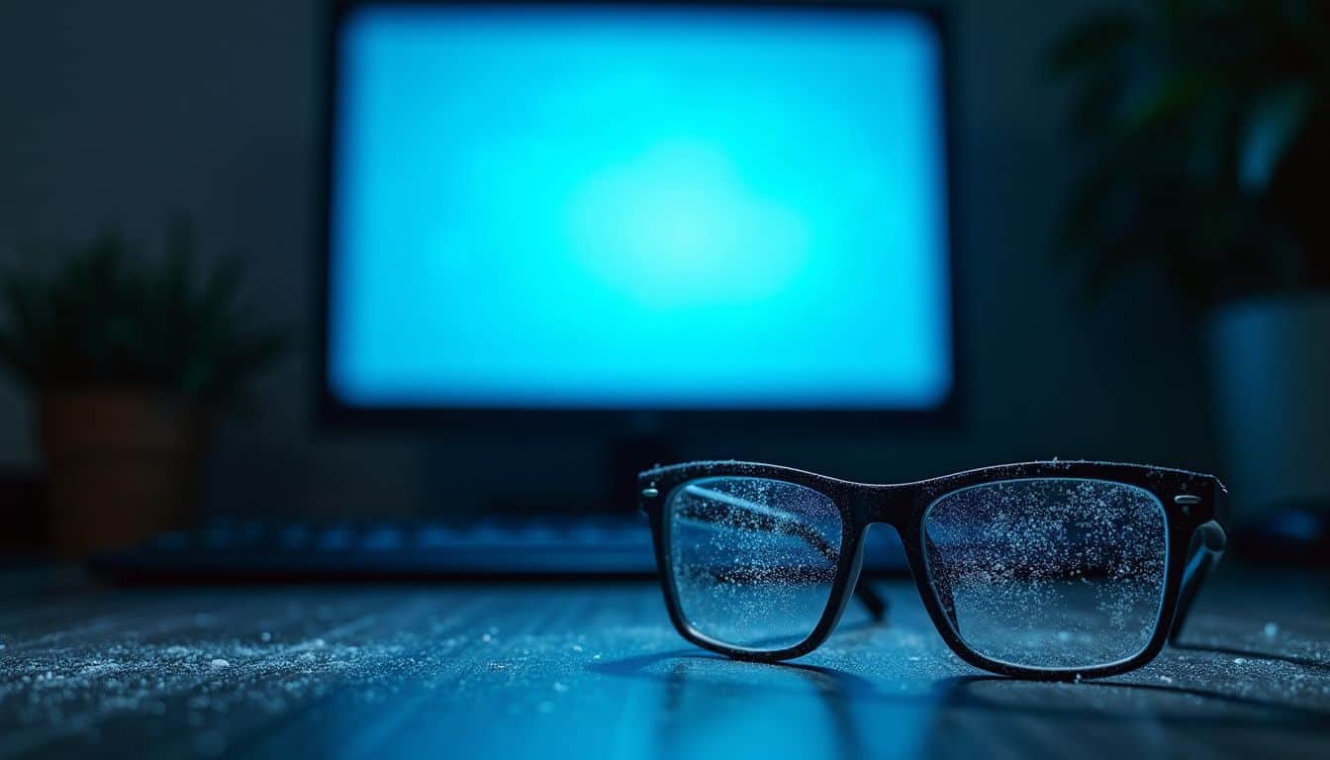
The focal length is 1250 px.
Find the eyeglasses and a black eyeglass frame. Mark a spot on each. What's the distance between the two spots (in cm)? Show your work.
Eyeglasses: at (962, 558), depth ≈ 33.7 cm
Black eyeglass frame: at (908, 521), depth ≈ 33.7 cm
Difference in the image plane ≈ 1.8 cm
Depth difference = 33.7 − 33.7 = 0.0 cm
Distance = √(difference in the image plane² + depth difference²) = √(1.8² + 0.0²) = 1.8 cm
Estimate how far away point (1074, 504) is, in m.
0.333
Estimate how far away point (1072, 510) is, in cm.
33.3
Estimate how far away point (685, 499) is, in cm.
37.3
